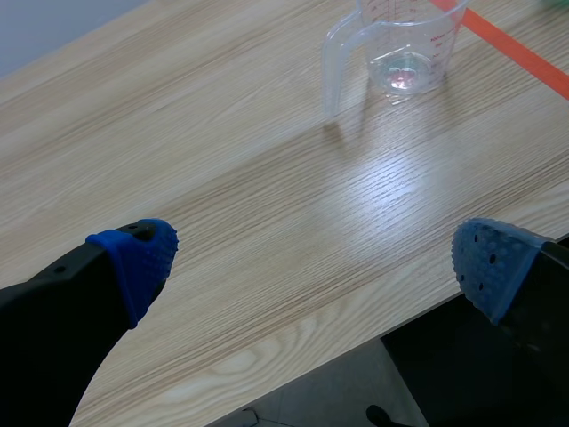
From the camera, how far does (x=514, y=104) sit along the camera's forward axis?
306 mm

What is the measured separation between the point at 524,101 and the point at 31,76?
0.648 metres

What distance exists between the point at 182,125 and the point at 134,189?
91mm

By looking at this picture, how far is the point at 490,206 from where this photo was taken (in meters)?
0.270

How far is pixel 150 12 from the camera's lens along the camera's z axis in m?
0.528

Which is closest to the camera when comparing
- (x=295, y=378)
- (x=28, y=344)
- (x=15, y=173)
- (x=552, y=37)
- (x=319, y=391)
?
(x=28, y=344)

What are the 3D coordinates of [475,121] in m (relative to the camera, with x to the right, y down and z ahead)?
(0.167, -0.088, 0.308)

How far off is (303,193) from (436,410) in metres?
0.308

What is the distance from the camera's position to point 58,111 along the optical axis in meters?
0.467

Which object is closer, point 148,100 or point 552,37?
point 552,37

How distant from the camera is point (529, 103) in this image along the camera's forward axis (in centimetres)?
30.3

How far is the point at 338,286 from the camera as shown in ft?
0.886

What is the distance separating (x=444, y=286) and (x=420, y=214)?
0.061m

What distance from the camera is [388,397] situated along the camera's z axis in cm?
82.7

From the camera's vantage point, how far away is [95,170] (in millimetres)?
396

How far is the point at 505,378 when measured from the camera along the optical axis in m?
0.401

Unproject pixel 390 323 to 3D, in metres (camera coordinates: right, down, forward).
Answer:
(0.074, 0.073, 0.249)

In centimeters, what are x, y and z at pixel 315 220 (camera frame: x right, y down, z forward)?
(2.4, 0.0, 30.1)

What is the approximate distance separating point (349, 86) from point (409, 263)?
19.9 cm

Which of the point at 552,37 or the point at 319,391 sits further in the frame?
the point at 319,391

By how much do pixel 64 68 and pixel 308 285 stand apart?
50.6cm

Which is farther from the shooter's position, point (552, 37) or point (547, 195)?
point (552, 37)

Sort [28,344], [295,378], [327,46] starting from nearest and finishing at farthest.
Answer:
[28,344], [295,378], [327,46]
